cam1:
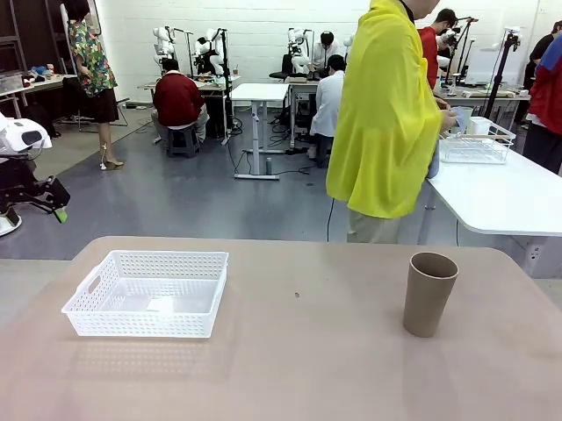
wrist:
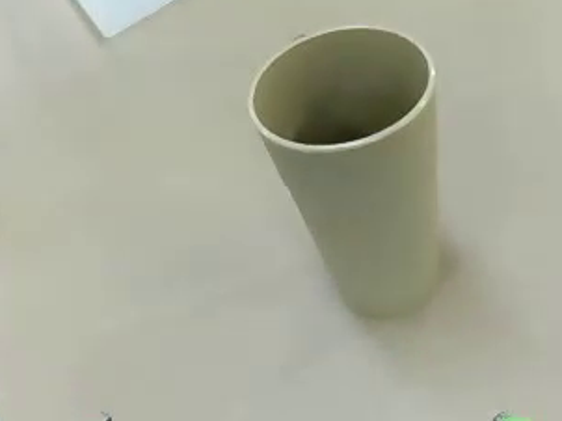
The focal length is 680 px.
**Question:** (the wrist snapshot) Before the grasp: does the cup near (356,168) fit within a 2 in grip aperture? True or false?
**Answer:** false

